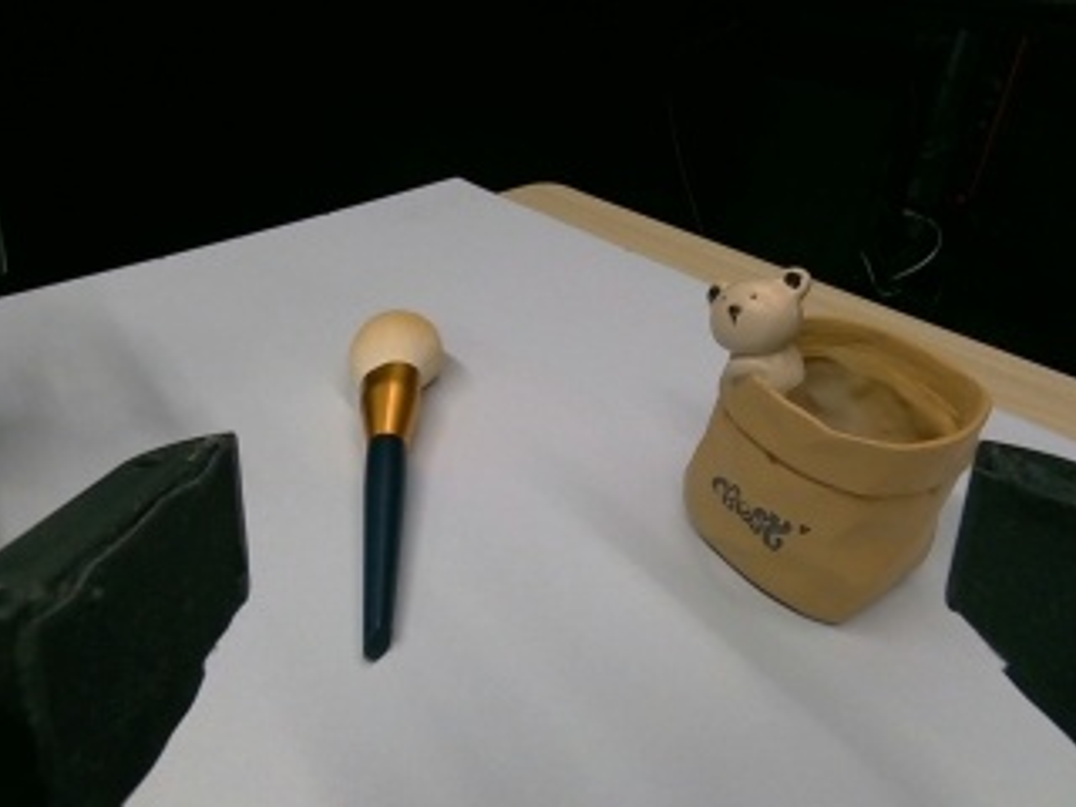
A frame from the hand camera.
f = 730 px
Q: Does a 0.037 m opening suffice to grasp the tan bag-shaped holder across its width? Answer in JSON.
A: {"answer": false}
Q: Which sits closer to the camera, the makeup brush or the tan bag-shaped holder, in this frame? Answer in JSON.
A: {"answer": "tan bag-shaped holder"}
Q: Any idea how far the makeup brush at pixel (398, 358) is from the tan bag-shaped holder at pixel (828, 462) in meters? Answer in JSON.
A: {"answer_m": 0.199}
